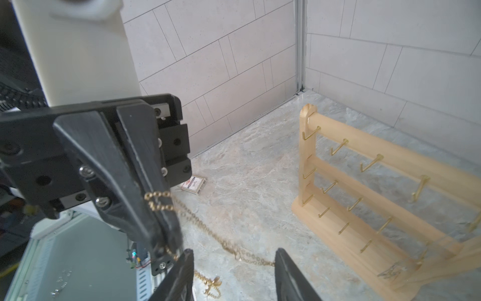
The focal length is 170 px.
How far is it, along the gripper's heading, from the fingertips to the jewelry display stand at pixel (351, 139)?
Answer: 6 inches.
With respect to the gripper, is the jewelry display stand at pixel (351, 139) located on the left or on the right?
Answer: right
To aim the TCP right at the jewelry display stand at pixel (351, 139), is that up or down in the image?
Answer: Up, in the image.
